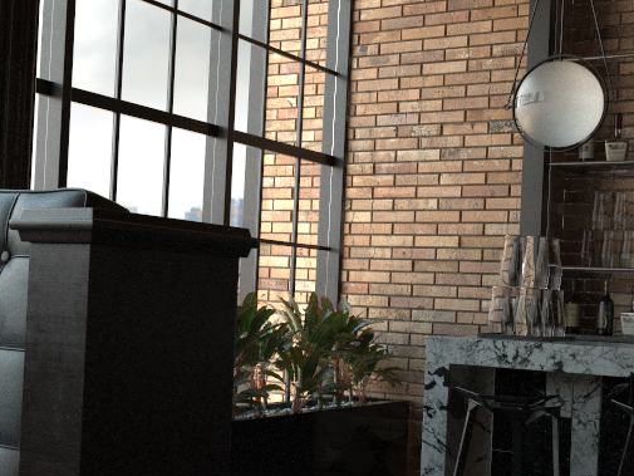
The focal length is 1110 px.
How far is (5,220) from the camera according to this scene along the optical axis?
209 cm

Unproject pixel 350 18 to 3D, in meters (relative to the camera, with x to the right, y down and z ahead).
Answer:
(0.20, -1.34, 6.88)

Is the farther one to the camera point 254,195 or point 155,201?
point 254,195

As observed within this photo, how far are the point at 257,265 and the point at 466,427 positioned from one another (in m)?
2.33

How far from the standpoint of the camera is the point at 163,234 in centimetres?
193

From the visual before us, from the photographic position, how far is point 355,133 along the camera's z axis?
6826 millimetres

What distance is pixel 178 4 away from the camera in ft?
18.2

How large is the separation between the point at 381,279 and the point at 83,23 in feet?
8.34

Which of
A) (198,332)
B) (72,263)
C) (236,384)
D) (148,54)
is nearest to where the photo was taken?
(72,263)

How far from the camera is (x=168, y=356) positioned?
1.99 m

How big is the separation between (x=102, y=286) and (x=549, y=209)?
4685 millimetres

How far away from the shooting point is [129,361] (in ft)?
6.21

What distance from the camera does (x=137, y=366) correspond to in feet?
6.27

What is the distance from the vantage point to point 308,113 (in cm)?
662

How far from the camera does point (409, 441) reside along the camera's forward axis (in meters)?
6.50

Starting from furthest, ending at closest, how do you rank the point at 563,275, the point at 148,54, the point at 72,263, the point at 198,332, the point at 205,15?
the point at 563,275
the point at 205,15
the point at 148,54
the point at 198,332
the point at 72,263

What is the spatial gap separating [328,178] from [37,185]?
2.48m

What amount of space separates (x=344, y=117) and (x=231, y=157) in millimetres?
1255

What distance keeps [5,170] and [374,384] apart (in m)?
4.15

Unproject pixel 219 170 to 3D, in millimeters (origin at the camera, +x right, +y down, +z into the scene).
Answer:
(-510, -352, 5783)

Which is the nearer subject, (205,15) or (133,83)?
(133,83)

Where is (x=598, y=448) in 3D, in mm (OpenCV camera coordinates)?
(1051, 792, 4213)

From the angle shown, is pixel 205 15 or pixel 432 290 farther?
pixel 432 290
